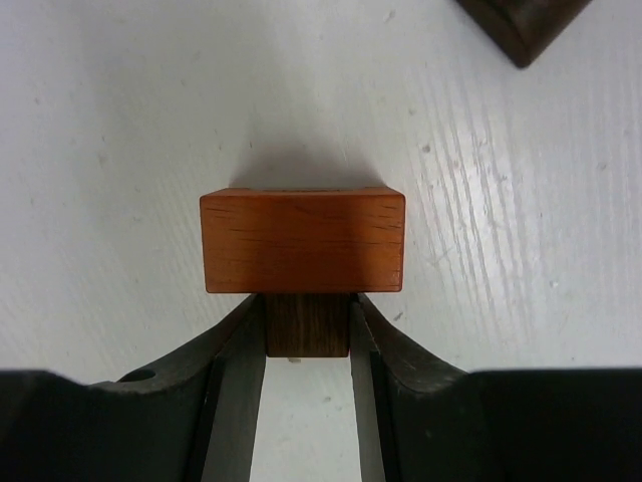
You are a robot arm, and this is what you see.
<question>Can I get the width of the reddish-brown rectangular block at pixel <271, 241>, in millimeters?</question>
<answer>30 mm.</answer>
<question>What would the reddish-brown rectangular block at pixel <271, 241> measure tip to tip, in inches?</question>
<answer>2.3 in.</answer>
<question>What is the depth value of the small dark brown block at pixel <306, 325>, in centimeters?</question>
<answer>13.5 cm.</answer>
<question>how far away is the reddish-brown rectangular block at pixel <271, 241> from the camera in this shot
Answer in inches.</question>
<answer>4.5 in.</answer>
